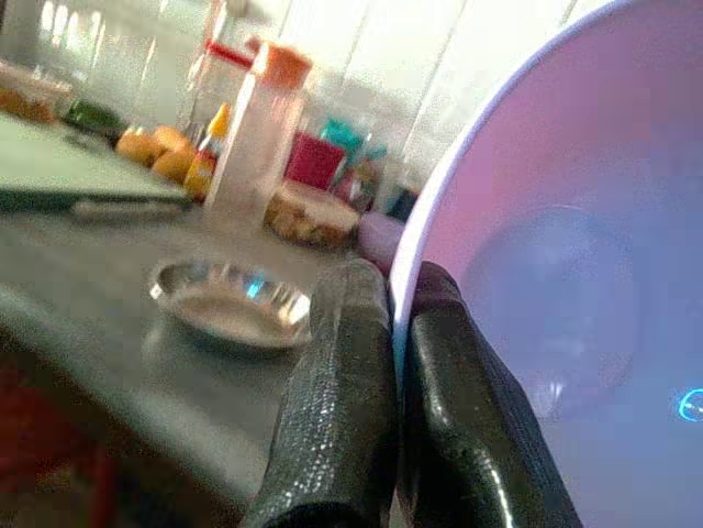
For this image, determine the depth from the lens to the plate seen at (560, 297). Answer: Approx. 13.1 cm.
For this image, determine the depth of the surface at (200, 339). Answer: Approx. 34.4 cm.
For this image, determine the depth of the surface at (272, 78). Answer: Approx. 58.8 cm.
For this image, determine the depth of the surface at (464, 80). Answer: Approx. 91.4 cm.
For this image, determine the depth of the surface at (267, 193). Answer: Approx. 66.5 cm.
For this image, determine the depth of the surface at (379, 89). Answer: Approx. 96.6 cm.
